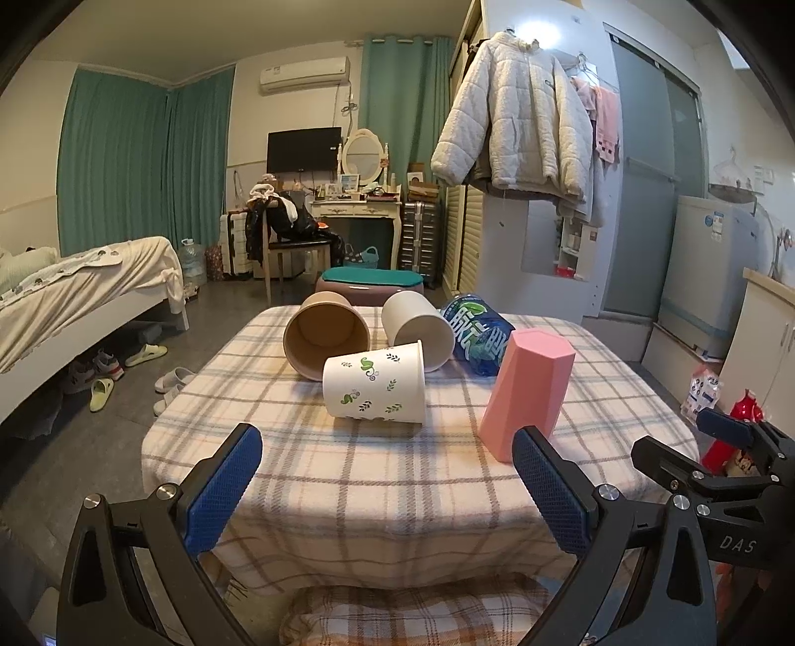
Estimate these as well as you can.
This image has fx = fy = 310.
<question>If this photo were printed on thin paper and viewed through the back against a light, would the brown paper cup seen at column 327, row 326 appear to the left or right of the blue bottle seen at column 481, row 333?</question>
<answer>right</answer>
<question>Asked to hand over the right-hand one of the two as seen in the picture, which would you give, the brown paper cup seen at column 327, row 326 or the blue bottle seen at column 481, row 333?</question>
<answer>the blue bottle</answer>
